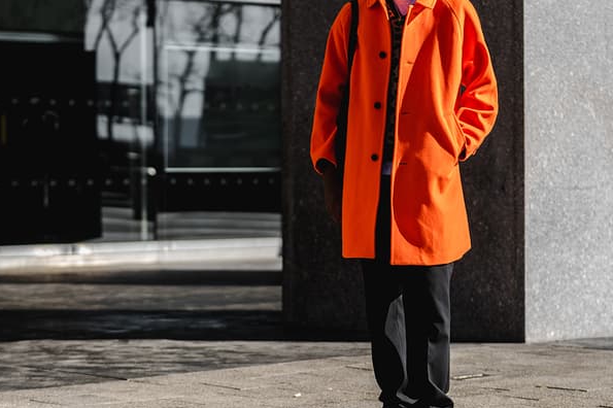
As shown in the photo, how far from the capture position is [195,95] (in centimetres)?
1839

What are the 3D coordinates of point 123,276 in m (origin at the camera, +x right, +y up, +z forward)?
(-1.73, -0.69, 15.44)

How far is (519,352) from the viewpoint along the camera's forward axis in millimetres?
8745

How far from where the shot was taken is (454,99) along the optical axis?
5.97 meters

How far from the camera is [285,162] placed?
33.9 feet

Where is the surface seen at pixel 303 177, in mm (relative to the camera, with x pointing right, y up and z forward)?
(-19, 164, 10171)

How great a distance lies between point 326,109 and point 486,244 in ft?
11.3

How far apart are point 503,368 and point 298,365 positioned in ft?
3.39

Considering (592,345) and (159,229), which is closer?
(592,345)

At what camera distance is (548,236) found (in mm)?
9318

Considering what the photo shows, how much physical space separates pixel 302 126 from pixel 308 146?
6.9 inches

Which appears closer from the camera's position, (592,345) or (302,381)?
(302,381)

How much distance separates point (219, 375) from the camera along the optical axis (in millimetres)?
7915

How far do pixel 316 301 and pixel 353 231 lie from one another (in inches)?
166

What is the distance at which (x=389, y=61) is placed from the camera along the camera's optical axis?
5946mm

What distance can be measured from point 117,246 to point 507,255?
9141 millimetres

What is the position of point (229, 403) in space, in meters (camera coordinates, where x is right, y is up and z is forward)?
(-0.33, -0.85, 6.96)

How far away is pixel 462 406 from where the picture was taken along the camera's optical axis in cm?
679

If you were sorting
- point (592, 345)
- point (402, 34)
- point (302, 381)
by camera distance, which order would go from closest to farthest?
point (402, 34) < point (302, 381) < point (592, 345)

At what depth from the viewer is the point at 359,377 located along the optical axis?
25.5 ft

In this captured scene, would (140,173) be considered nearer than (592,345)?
No

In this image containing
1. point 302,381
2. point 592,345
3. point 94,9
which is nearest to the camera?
point 302,381

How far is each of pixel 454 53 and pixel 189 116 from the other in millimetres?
12576
